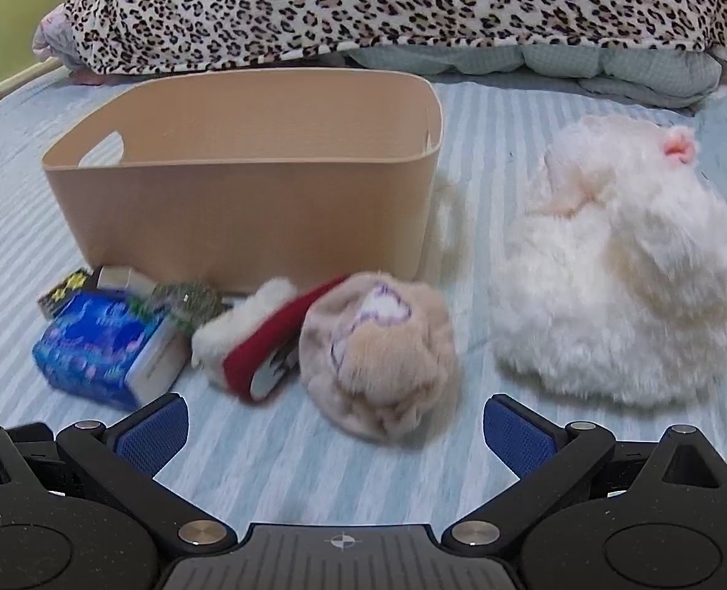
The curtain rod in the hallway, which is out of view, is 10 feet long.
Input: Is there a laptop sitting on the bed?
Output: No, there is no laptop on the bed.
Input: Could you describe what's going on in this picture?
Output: A robot gripper is facing a bed with a striped sheet, where an open tan bin stands behind a row of small items. The items include a blue packet and some soft things, and a big fluffy white object sits off to the right. Leopard-print fabric and a pale bluish-green quilt lie at the back.
Input: Tell me the distance from the viewpoint to the blue tissue pack at (103,345). No need to be exact. Write numbers in words.
Output: Twenty-five centimetres.
Input: Of the folded teal quilt at (530,65) and the big white plush at (623,278), which lies nearer to the camera?
Output: The big white plush.
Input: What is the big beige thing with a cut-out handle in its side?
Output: A plastic storage bin
Input: Tell me the distance between the red-and-white hat at (273,338) and the folded teal quilt at (530,65). No need to be exact. Write numbers in words.
Output: Seventy-two centimetres.
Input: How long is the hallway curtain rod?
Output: 10 feet
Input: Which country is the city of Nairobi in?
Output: Nairobi is in Kenya.
